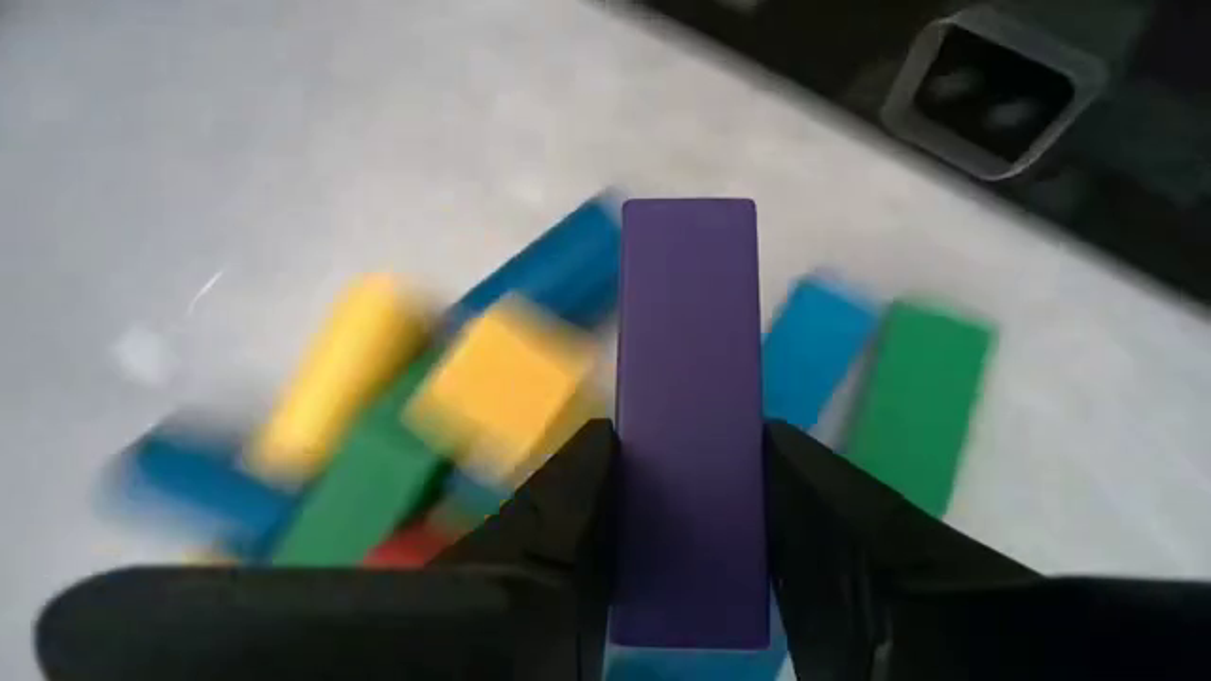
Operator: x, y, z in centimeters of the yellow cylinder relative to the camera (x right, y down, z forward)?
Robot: -7.2, -0.5, 18.7
